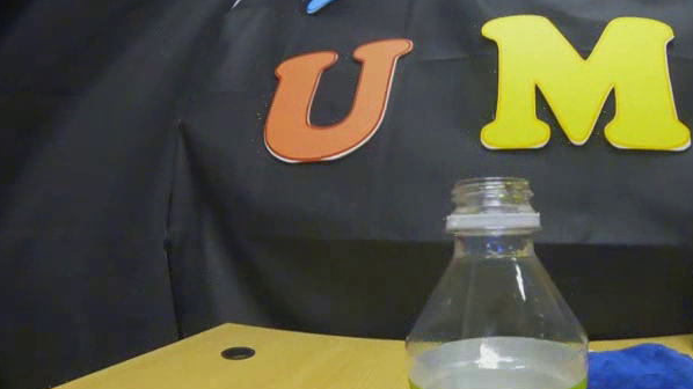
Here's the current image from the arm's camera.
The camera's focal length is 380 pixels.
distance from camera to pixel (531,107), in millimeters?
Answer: approximately 457mm
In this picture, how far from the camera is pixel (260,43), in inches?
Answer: approximately 30.6in
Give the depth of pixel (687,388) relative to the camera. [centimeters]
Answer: approximately 17.6cm
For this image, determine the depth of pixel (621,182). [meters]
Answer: approximately 0.381m
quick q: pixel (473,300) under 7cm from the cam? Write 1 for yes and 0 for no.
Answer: 0
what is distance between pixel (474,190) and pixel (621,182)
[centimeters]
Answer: approximately 42.6cm
